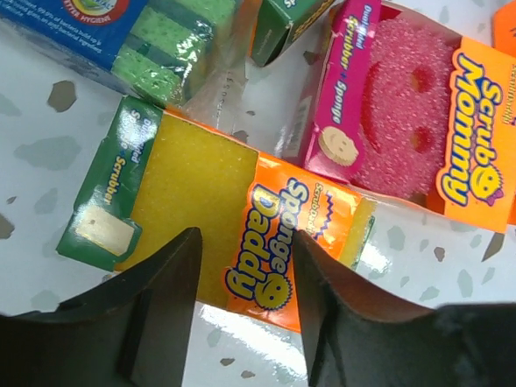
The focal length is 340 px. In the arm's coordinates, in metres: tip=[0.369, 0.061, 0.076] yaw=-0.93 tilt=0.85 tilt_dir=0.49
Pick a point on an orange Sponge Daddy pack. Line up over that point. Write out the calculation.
Orange Sponge Daddy pack: pixel (242, 221)
Going straight down, the gripper lands at: (246, 236)
Gap right in the picture: about -0.002 m
Gap up in the picture: about 0.006 m
Picture right, in the arm's axes = (cos(yaw), sin(yaw)) = (cos(-0.93), sin(-0.93)) = (0.598, -0.802)
Picture up, in the arm's axes = (-sin(yaw), cos(yaw)) = (0.802, 0.598)
Move = gap right * picture right + gap up * picture up = -0.002 * (0.598, -0.802) + 0.006 * (0.802, 0.598) = (0.004, 0.005) m
Goal = tip + move = (0.369, 0.061) + (0.004, 0.005) = (0.373, 0.066) m
Distance to move = sqrt(0.004^2 + 0.005^2) = 0.006 m
Lined up before moving (within 0.02 m)? 0.006 < 0.02, so yes
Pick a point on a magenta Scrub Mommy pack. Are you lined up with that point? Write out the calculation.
Magenta Scrub Mommy pack: pixel (399, 133)
Going straight down, the gripper lands at: (246, 236)
Gap right in the picture: about 0.088 m
Gap up in the picture: about 0.049 m
Picture right, in the arm's axes = (cos(yaw), sin(yaw)) = (cos(-0.93), sin(-0.93)) = (0.598, -0.802)
Picture up, in the arm's axes = (-sin(yaw), cos(yaw)) = (0.802, 0.598)
Move = gap right * picture right + gap up * picture up = 0.088 * (0.598, -0.802) + 0.049 * (0.802, 0.598) = (0.092, -0.041) m
Goal = tip + move = (0.369, 0.061) + (0.092, -0.041) = (0.461, 0.020) m
Distance to move = sqrt(0.092^2 + (-0.041)^2) = 0.101 m
Lined up (within 0.02 m)? 0.101 >= 0.02, so no
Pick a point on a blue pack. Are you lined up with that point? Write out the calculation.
Blue pack: pixel (84, 3)
Going straight down, the gripper lands at: (246, 236)
Gap right in the picture: about -0.063 m
Gap up in the picture: about 0.092 m
Picture right, in the arm's axes = (cos(yaw), sin(yaw)) = (cos(-0.93), sin(-0.93)) = (0.598, -0.802)
Picture up, in the arm's axes = (-sin(yaw), cos(yaw)) = (0.802, 0.598)
Move = gap right * picture right + gap up * picture up = -0.063 * (0.598, -0.802) + 0.092 * (0.802, 0.598) = (0.036, 0.106) m
Goal = tip + move = (0.369, 0.061) + (0.036, 0.106) = (0.405, 0.167) m
Distance to move = sqrt(0.036^2 + 0.106^2) = 0.112 m
Lined up (within 0.02 m)? 0.112 >= 0.02, so no
